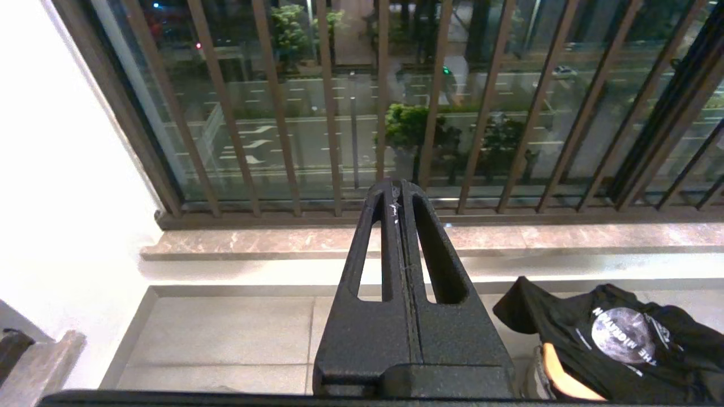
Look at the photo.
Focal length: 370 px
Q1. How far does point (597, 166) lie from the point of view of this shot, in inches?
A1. approx. 41.4 in

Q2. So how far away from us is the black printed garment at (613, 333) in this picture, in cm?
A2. approx. 86.4 cm

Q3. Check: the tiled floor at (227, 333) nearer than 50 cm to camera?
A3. no

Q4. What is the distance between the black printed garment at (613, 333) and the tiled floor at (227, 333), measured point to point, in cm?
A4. approx. 109.5 cm

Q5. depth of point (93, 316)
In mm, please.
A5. approx. 1026 mm

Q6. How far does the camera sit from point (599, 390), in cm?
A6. approx. 77.1 cm

